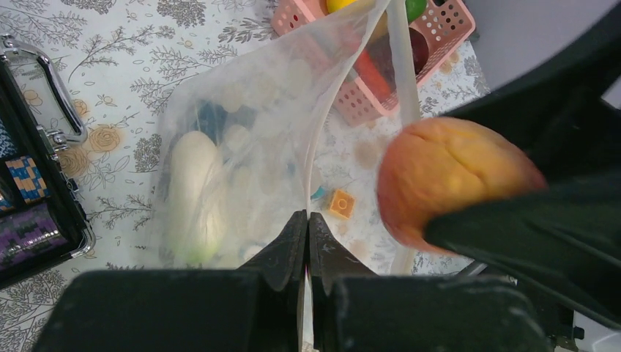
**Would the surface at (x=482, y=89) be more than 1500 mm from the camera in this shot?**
no

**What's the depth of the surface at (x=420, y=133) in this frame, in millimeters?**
Its depth is about 129 mm.

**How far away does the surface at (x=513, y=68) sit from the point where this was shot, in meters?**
0.640 m.

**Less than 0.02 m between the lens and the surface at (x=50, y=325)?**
no

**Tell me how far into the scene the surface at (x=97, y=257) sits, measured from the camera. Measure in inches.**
Its depth is about 12.0 in.

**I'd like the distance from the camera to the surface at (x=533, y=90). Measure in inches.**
That's 5.6 in.

